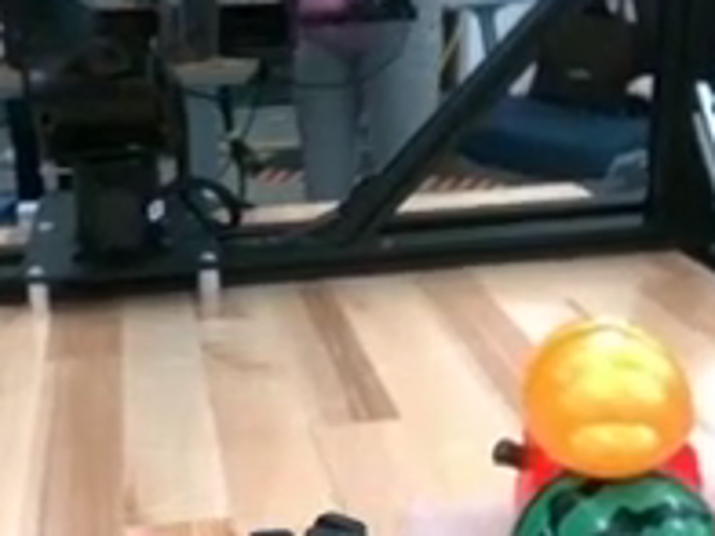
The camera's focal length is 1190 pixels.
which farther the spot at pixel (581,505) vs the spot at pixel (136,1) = spot at pixel (136,1)
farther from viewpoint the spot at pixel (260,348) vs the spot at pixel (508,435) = spot at pixel (260,348)
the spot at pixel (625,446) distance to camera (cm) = 33.8
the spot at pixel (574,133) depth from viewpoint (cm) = 247.6
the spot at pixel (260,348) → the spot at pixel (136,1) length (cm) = 19.8
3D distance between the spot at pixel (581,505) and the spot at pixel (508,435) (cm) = 21.8
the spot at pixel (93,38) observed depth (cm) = 53.4
